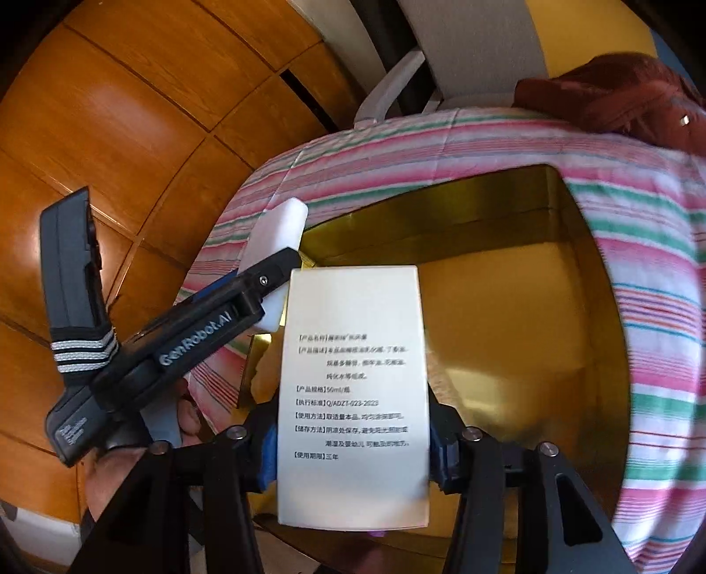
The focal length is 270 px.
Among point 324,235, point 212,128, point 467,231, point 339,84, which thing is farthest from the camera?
point 339,84

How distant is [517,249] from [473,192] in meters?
0.058

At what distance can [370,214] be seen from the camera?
0.234 metres

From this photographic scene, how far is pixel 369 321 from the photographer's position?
0.094 m

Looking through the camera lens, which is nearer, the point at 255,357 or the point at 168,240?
the point at 255,357

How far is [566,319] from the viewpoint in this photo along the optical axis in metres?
0.144

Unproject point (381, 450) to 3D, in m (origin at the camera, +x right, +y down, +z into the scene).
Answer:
(0.009, 0.045, 0.078)

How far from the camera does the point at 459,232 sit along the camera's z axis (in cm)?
22.0

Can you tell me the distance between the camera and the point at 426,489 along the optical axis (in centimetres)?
7.2

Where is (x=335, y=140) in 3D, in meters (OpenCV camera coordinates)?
(-0.031, -0.317, 0.438)

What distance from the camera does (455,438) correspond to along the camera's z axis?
7.6 centimetres

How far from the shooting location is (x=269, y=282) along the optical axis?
143mm

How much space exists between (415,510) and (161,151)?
0.885 meters

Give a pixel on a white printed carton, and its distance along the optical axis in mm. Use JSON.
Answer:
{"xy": [353, 375], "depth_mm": 88}

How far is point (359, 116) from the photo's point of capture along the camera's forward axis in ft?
1.600

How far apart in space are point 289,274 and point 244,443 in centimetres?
10.6

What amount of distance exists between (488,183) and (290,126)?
3.044ft

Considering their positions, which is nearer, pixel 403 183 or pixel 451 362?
pixel 451 362
